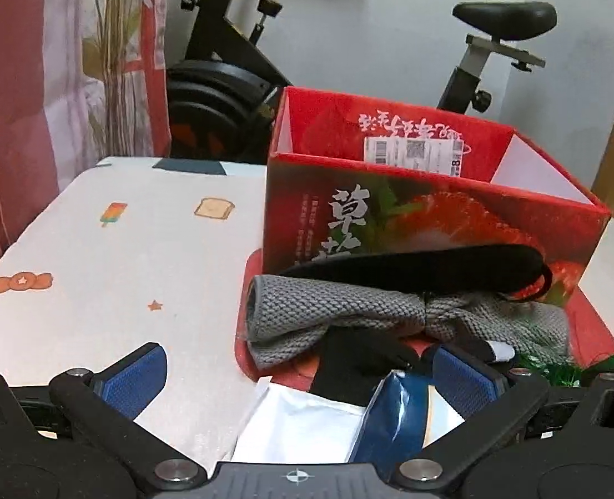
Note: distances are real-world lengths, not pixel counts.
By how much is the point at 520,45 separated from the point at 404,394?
1174 millimetres

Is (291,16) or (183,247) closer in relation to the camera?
(183,247)

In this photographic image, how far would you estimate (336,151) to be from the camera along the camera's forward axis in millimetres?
496

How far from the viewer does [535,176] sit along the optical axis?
16.54 inches

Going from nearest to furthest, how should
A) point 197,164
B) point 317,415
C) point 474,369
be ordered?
point 474,369, point 317,415, point 197,164

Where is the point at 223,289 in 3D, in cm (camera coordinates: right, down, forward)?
(-7.1, 3.4, 34.7)

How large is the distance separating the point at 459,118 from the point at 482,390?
44.8 centimetres

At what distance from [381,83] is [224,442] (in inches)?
42.94

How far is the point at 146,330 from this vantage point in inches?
11.57

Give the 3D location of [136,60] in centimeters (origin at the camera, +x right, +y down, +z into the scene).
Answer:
(-27.5, -30.5, 58.0)

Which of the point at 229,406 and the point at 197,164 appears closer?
the point at 229,406

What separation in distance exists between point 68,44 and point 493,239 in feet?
1.64

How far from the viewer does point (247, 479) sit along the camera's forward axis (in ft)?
0.19

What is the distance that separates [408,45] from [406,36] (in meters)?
0.03

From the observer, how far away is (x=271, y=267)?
328mm

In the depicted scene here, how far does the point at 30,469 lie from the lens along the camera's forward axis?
47 mm

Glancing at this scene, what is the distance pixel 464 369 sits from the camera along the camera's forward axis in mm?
111

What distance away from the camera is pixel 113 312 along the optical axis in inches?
11.98

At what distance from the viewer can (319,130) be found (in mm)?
483

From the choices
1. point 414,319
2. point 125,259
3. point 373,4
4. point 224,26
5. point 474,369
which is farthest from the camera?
point 373,4

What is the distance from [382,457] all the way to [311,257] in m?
0.17

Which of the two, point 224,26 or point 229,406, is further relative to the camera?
point 224,26

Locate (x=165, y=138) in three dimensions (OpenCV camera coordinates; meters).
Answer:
(-0.280, -0.220, 0.769)
